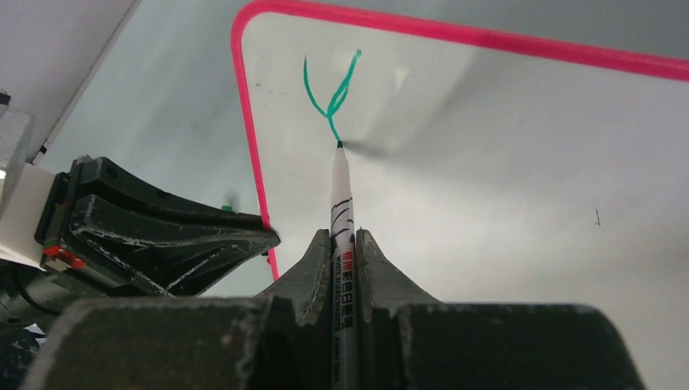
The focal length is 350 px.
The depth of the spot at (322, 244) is 120 millimetres.
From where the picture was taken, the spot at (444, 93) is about 147 millimetres away.
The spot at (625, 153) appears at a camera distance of 140 millimetres.
